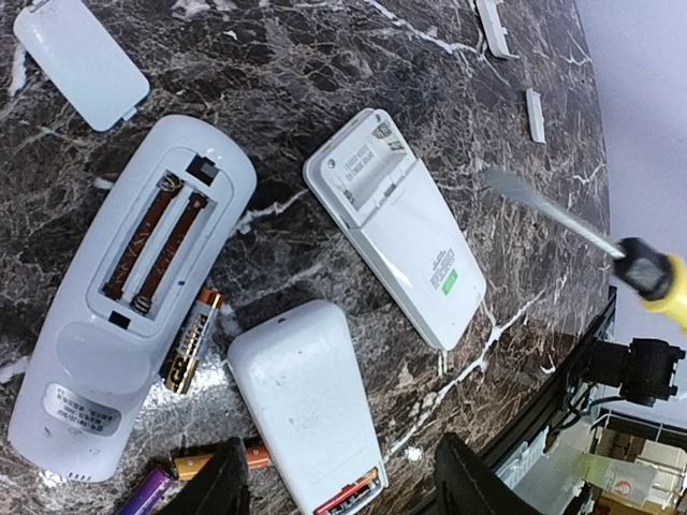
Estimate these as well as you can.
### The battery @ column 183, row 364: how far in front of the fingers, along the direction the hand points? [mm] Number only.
36

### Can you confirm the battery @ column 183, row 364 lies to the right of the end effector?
No.

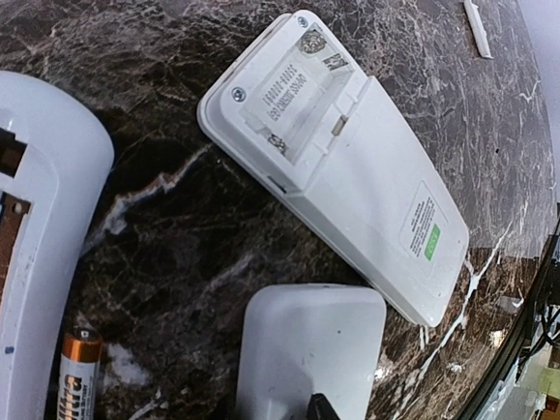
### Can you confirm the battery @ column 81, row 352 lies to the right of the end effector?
No.

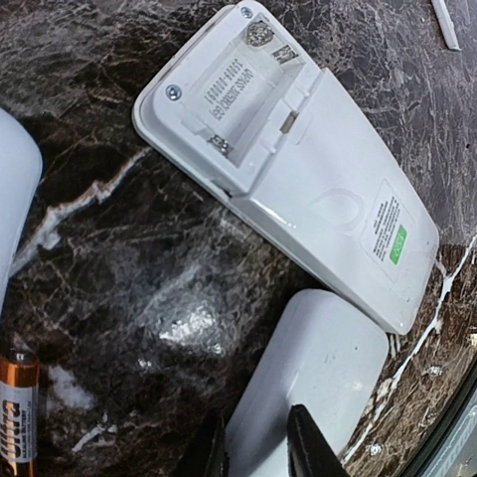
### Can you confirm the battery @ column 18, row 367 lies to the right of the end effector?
No.

